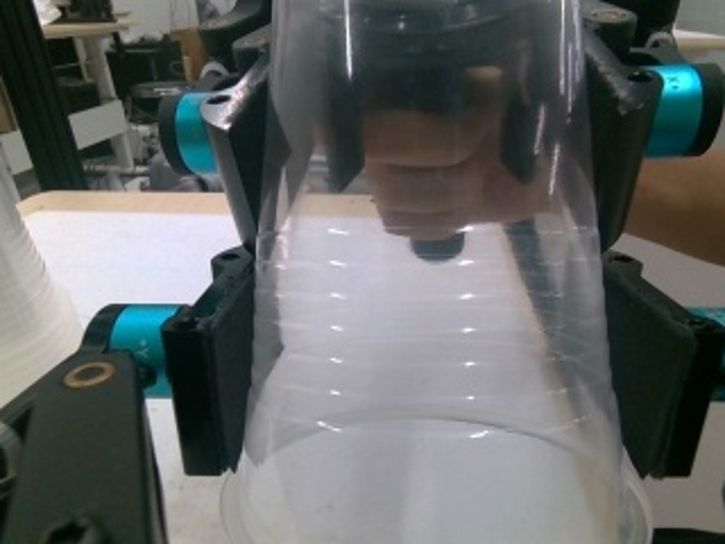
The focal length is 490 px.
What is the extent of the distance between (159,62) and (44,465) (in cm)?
390.9

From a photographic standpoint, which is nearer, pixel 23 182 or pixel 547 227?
pixel 547 227

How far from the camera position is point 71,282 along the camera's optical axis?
434 millimetres

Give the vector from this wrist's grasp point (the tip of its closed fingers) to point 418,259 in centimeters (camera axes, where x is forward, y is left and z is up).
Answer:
(-3.7, 0.4, 0.9)

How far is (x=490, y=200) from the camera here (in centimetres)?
7.4

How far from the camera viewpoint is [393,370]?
76 millimetres

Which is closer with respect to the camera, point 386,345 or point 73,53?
point 386,345

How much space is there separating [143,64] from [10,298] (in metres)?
3.65

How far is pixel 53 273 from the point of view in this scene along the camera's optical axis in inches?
17.82

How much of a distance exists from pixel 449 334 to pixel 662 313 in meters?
0.03

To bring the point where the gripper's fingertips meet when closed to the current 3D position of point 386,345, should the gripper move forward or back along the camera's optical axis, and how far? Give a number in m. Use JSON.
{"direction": "back", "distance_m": 0.037}

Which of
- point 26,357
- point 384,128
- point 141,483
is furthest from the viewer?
point 26,357

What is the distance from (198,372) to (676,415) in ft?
0.24

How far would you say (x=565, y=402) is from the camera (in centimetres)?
7.7

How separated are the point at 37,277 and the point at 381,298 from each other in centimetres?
19.1

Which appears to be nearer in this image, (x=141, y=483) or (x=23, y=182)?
(x=141, y=483)

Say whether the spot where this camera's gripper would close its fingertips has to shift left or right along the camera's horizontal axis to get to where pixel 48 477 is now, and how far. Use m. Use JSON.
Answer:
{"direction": "left", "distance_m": 0.045}

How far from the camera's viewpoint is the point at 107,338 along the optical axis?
7.9 centimetres

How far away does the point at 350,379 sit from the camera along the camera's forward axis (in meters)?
0.08

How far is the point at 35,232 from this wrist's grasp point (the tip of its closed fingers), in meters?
0.57

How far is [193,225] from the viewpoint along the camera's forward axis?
0.52m

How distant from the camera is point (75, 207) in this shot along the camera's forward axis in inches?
23.88

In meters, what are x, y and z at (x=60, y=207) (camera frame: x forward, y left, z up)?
(0.611, 0.371, 0.079)

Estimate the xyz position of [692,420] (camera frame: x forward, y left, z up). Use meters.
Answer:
(0.075, -0.051, -0.023)

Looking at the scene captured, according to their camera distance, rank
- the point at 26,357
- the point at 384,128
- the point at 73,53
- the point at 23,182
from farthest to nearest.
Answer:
the point at 73,53, the point at 23,182, the point at 26,357, the point at 384,128

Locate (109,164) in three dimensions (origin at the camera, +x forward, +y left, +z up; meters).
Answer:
(2.817, 1.430, 0.611)
